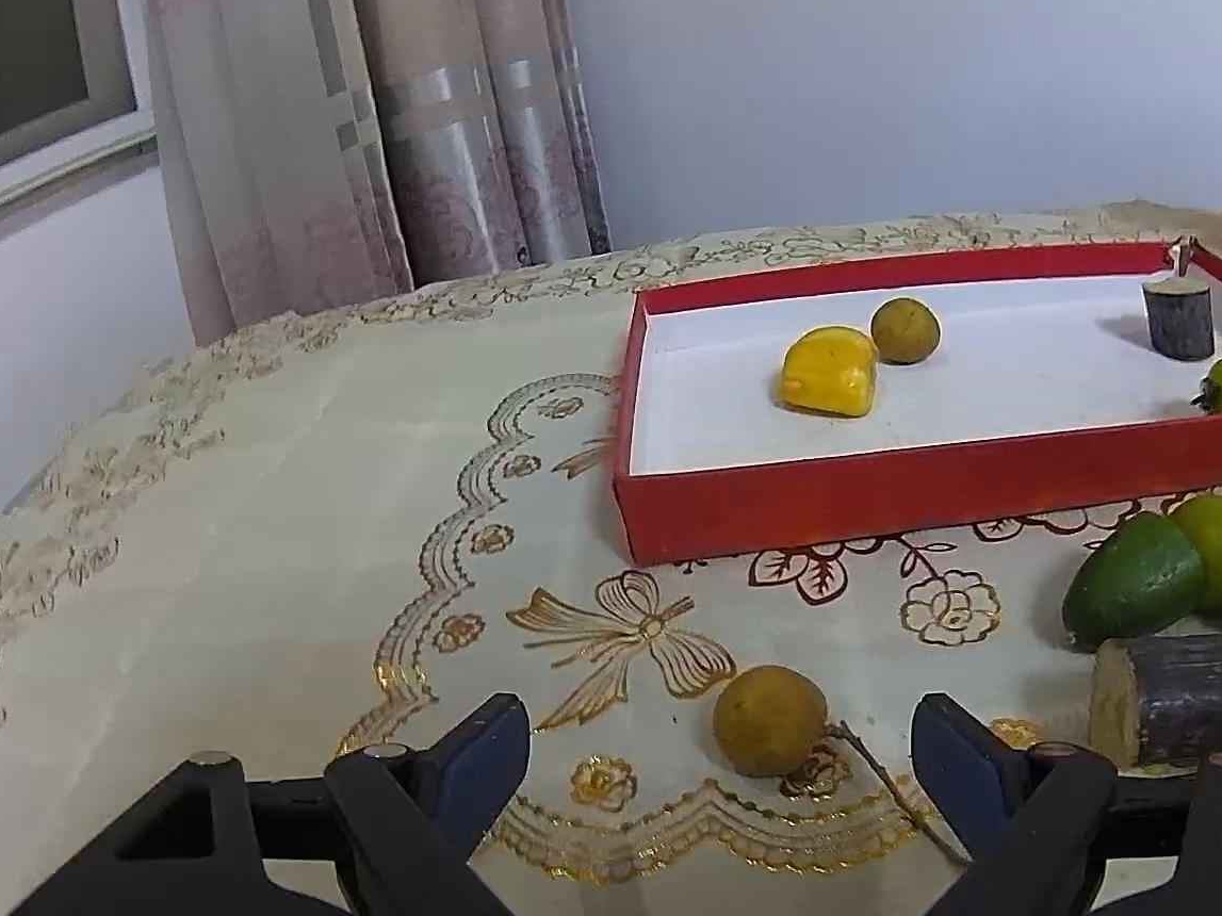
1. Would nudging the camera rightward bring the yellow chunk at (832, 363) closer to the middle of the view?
yes
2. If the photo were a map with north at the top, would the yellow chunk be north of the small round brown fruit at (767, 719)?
yes
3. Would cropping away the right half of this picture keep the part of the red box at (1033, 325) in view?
no
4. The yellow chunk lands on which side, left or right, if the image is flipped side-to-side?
left
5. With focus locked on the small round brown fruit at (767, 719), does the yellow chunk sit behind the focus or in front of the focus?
behind the focus
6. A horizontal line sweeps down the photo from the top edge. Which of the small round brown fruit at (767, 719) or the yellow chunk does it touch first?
the yellow chunk
